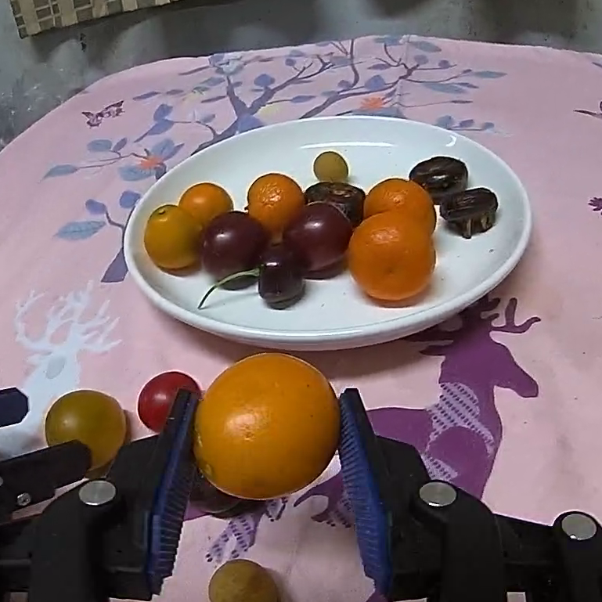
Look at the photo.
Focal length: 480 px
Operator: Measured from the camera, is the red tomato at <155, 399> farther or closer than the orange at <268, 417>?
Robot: farther
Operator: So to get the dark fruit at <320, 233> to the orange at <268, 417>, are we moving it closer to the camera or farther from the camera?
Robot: closer
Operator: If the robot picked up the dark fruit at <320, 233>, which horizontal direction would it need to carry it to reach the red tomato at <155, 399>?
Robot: left
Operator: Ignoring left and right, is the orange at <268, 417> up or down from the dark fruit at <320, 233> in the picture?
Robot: down
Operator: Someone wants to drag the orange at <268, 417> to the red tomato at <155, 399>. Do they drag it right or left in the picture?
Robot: left
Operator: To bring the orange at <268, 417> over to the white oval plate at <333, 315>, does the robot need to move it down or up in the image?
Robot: up
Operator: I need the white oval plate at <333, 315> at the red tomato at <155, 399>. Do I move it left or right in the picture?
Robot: left
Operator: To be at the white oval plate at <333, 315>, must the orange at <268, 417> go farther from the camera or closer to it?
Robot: farther
